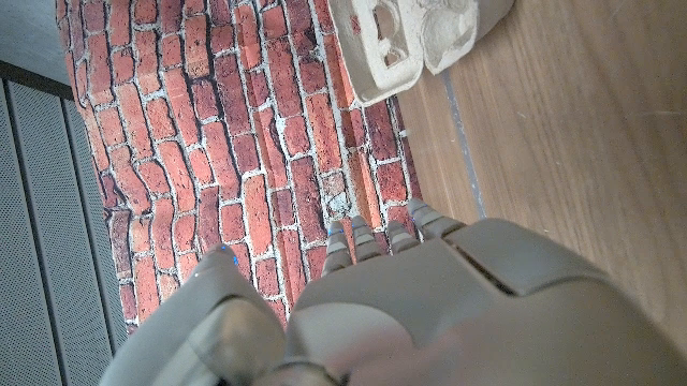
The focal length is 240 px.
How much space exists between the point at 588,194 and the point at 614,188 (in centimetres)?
1.5

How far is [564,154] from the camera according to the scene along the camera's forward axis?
0.151 meters

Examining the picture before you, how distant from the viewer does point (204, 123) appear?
613 mm

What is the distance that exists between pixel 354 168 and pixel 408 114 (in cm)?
16.3

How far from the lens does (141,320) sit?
633 millimetres

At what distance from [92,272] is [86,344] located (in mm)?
296

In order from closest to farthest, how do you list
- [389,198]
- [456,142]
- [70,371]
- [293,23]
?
[456,142]
[389,198]
[293,23]
[70,371]

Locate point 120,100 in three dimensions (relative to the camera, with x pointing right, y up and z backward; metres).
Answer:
(-0.570, 0.239, -0.626)

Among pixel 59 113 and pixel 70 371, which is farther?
pixel 59 113

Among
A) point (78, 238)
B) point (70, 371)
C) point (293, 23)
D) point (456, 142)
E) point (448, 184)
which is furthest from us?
point (78, 238)

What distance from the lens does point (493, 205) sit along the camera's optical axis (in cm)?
24.9

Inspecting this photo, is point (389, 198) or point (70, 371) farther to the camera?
point (70, 371)

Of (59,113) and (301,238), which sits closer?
(301,238)

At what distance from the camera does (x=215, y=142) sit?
61.5cm

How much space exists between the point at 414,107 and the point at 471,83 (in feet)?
0.686

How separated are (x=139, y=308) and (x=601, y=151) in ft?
2.925

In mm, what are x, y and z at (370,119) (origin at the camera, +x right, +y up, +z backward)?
(77, 174, -566)

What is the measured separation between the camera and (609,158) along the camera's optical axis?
0.125m

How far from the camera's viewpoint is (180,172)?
0.640 meters

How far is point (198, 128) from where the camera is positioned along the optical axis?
616mm

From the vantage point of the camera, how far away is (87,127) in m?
0.654

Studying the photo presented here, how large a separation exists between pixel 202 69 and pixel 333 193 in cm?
44.5

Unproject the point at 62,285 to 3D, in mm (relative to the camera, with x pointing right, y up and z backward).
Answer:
(-1246, -360, -1082)
